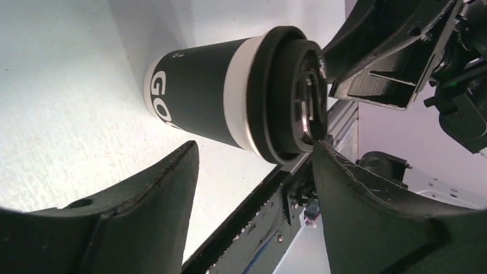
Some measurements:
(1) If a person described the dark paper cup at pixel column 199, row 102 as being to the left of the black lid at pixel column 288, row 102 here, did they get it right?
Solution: Yes.
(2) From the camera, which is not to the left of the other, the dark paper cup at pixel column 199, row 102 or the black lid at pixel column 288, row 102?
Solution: The black lid.
